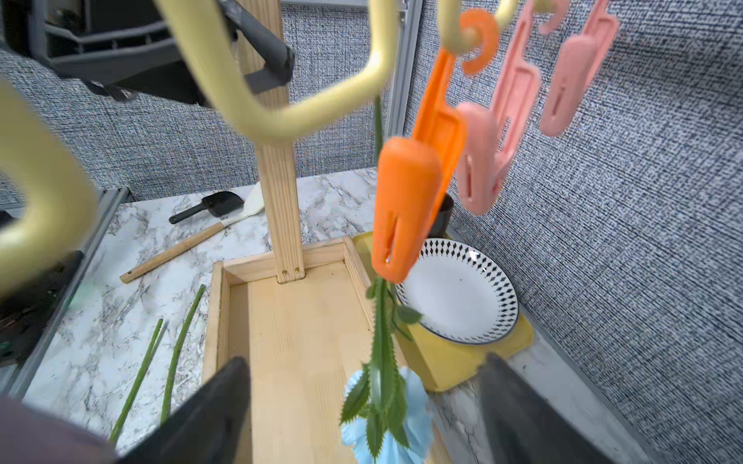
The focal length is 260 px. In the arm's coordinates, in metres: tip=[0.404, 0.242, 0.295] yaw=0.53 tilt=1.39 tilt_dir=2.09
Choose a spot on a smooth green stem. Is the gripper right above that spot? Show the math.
Smooth green stem: at (187, 323)
Spot straight below the gripper: below the picture
Offset right in the picture ≈ -0.254 m
Offset up in the picture ≈ 0.191 m
Picture right, in the arm's axes = (cos(yaw), sin(yaw)) = (cos(0.53), sin(0.53)) = (0.863, 0.506)
Picture up, in the arm's axes = (-sin(yaw), cos(yaw)) = (-0.506, 0.863)
Move = offset right * picture right + offset up * picture up = -0.254 * (0.863, 0.506) + 0.191 * (-0.506, 0.863) = (-0.316, 0.036) m
Goal = tip + move = (0.404, 0.242) + (-0.316, 0.036) = (0.088, 0.278) m
Distance to move = sqrt((-0.316)^2 + 0.036^2) = 0.318 m
Lined up (within 0.02 m)? 0.318 >= 0.02, so no
